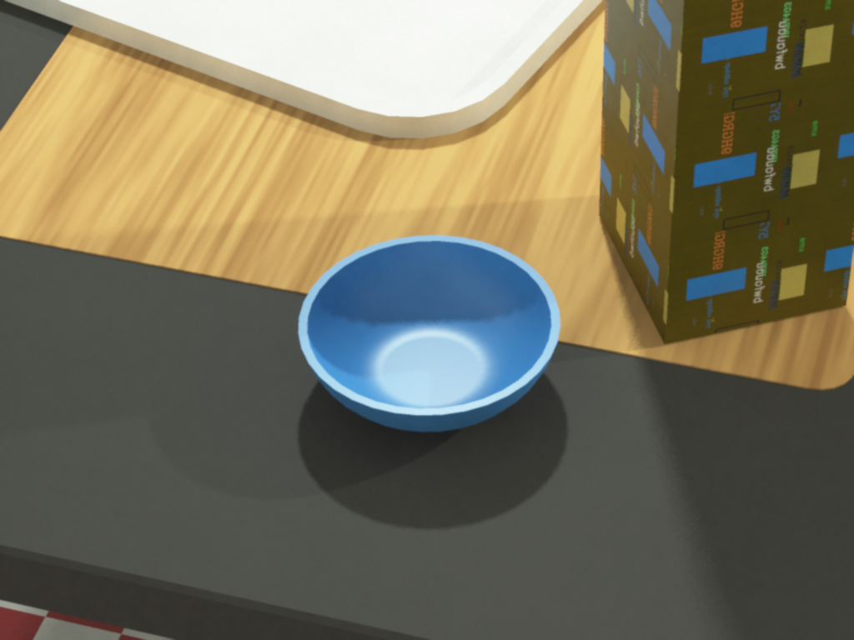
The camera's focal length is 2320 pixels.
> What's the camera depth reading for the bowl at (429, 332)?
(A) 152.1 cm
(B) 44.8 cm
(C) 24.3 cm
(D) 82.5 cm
(D)
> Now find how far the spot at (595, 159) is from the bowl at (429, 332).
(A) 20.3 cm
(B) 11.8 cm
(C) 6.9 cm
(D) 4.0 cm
(B)
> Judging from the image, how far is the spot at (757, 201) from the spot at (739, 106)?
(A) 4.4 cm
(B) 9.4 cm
(A)
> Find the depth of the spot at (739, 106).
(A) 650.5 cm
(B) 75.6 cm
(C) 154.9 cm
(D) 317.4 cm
(B)
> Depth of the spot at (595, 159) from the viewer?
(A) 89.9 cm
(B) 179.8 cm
(A)
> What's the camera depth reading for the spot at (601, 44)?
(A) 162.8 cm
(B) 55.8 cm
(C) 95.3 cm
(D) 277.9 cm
(C)
